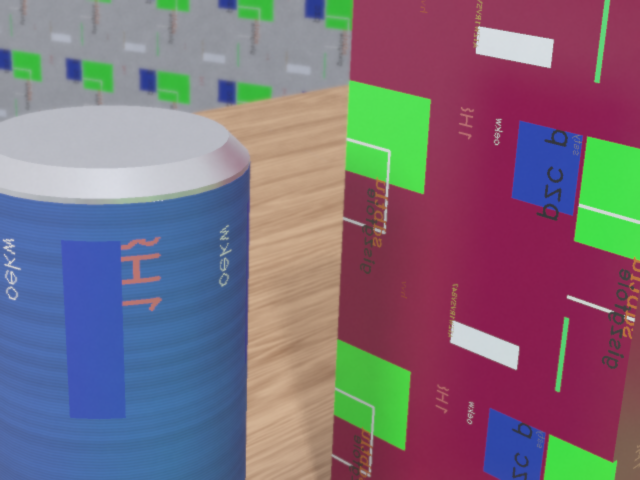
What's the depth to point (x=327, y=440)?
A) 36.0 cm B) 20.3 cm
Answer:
A
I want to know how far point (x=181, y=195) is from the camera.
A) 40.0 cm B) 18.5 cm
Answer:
B
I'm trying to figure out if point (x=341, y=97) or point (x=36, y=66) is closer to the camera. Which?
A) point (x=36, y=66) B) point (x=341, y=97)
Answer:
B
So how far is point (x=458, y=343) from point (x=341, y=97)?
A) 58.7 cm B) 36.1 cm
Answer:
A
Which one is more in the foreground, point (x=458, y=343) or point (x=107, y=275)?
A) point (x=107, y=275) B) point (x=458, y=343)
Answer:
A
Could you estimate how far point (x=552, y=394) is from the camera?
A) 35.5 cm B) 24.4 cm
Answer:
B
